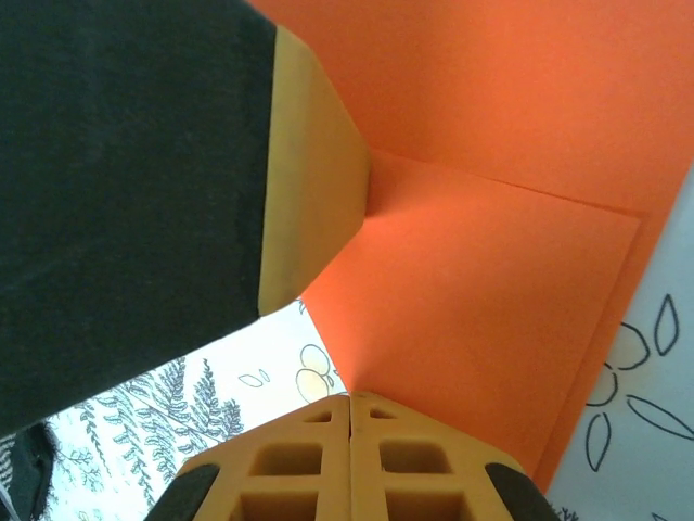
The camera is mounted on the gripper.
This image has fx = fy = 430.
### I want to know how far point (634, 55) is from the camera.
I'd estimate 0.061 metres.

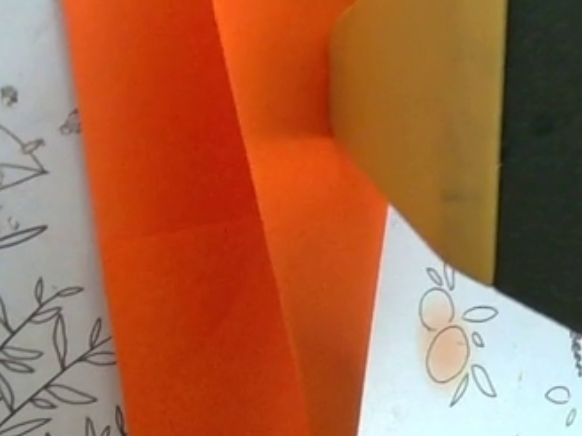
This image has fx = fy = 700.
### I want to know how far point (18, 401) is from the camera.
I'd estimate 0.096 metres.

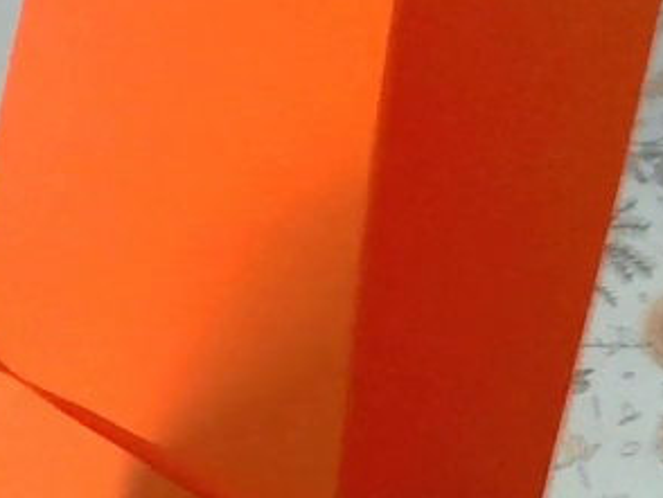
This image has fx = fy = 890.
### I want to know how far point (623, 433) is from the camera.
I'd estimate 0.356 metres.

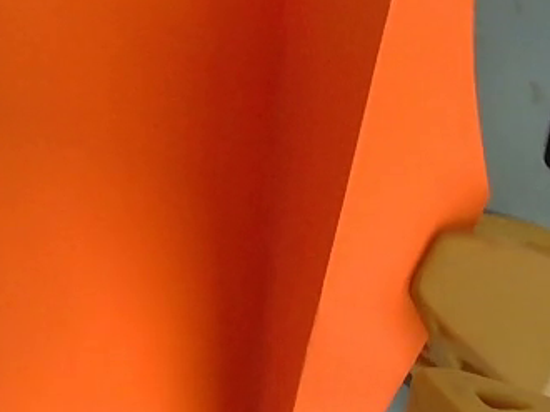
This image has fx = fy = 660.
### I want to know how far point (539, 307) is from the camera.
I'd estimate 0.151 metres.

